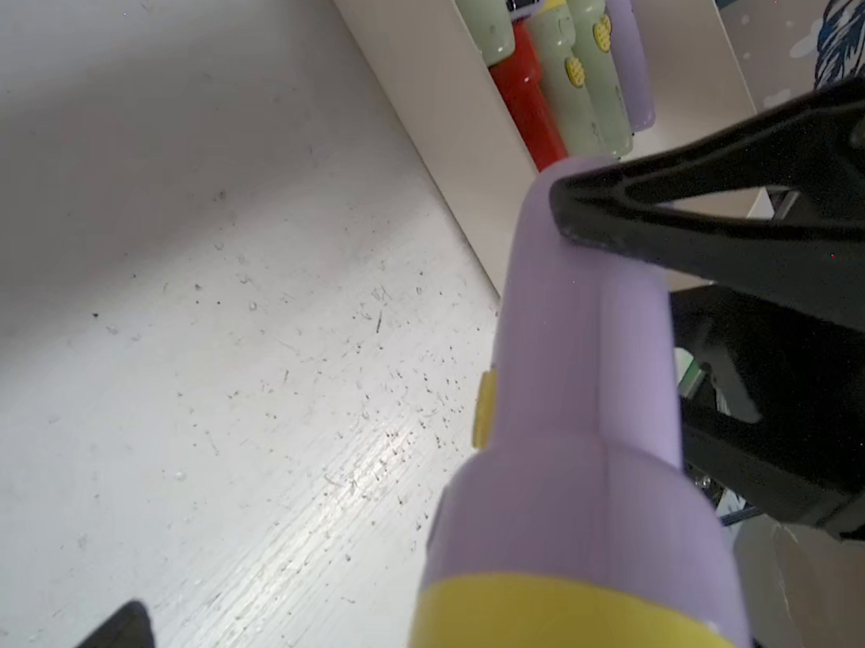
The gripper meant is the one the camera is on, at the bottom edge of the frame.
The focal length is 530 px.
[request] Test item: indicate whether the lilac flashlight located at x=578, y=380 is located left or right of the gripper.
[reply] right
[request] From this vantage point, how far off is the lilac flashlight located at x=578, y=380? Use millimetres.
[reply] approximately 92 mm
